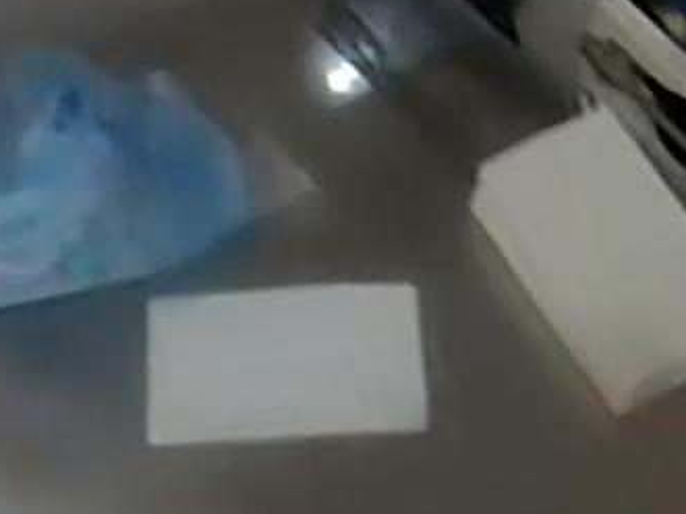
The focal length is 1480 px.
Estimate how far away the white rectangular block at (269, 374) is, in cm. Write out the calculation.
Edge pixels: (147, 371), (424, 355)
Actual size ≈ 15.8 cm
Apparent size = √((424 - 147)² + (371 - 355)²) = 277 px
Depth = focal length × actual size / apparent size = 1480 × 15.8 / 277 = 84.4 cm
